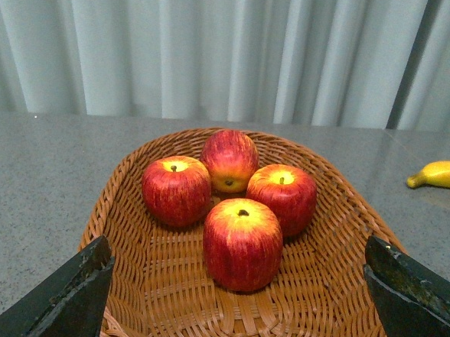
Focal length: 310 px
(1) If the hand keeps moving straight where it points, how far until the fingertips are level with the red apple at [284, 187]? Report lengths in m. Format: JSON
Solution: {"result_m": 0.162}
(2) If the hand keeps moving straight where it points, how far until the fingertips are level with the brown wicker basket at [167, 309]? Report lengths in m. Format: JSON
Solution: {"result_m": 0.077}
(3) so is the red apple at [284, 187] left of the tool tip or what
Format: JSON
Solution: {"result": false}
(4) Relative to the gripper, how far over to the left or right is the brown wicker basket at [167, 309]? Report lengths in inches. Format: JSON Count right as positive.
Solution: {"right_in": -1.5}
